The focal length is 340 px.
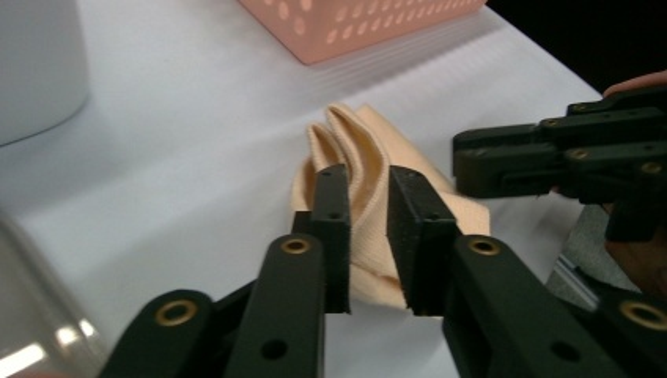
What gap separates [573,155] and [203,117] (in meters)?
0.17

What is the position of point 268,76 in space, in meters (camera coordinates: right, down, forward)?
(-0.039, -0.067, 0.204)

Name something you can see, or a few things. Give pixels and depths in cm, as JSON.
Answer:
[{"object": "sock", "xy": [354, 150], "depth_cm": 16.4}]

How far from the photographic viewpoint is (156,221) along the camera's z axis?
5.37 inches

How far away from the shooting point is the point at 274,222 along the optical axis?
0.15 metres

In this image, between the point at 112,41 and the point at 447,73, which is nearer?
the point at 112,41

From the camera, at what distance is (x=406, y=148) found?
18.9cm

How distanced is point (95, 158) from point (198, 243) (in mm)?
57

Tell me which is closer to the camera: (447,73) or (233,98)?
(233,98)

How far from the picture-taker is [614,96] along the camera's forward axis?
17.2 cm

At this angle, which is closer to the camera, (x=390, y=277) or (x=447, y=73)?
(x=390, y=277)

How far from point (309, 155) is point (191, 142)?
5.8 cm

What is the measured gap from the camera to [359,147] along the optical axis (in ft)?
0.54

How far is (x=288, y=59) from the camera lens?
219mm

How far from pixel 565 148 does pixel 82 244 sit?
0.702 ft

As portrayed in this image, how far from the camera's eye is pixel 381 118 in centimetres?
19.5

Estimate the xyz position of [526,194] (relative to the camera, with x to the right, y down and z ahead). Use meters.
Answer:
(0.088, 0.002, 0.155)

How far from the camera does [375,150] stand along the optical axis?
0.16 m
